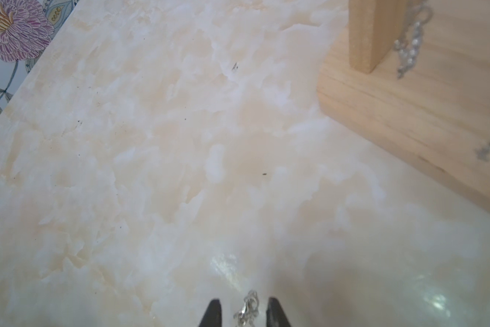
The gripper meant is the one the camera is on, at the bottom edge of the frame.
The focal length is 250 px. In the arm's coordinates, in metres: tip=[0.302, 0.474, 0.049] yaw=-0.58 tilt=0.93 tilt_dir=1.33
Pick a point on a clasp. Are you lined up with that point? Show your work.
Clasp: at (250, 306)
Where the gripper would land if it went straight down: (270, 309)
Offset right in the picture ≈ -0.011 m
Offset up in the picture ≈ 0.001 m
Picture right, in the arm's axes = (cos(yaw), sin(yaw)) = (cos(-0.58), sin(-0.58)) = (0.836, -0.548)
Picture up, in the arm's axes = (-sin(yaw), cos(yaw)) = (0.548, 0.836)
Move = offset right × picture right + offset up × picture up = -0.011 × (0.836, -0.548) + 0.001 × (0.548, 0.836) = (-0.009, 0.007) m
New position = tip + move = (0.302, 0.474) + (-0.009, 0.007) = (0.293, 0.481) m
Distance to move = √((-0.009)² + 0.007²) = 0.011 m
Lined up (within 0.02 m)? 0.011 < 0.02, so yes
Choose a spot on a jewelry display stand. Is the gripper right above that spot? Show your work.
Jewelry display stand: at (432, 107)
Where the gripper would land if it went straight down: (270, 309)
Offset right in the picture ≈ 0.082 m
Offset up in the picture ≈ 0.078 m
Picture right, in the arm's axes = (cos(yaw), sin(yaw)) = (cos(-0.58), sin(-0.58)) = (0.836, -0.548)
Picture up, in the arm's axes = (-sin(yaw), cos(yaw)) = (0.548, 0.836)
Move = offset right × picture right + offset up × picture up = 0.082 × (0.836, -0.548) + 0.078 × (0.548, 0.836) = (0.111, 0.020) m
New position = tip + move = (0.302, 0.474) + (0.111, 0.020) = (0.413, 0.494) m
Distance to move = √(0.111² + 0.020²) = 0.113 m
Lined up (within 0.02 m)? 0.113 ≥ 0.02, so no
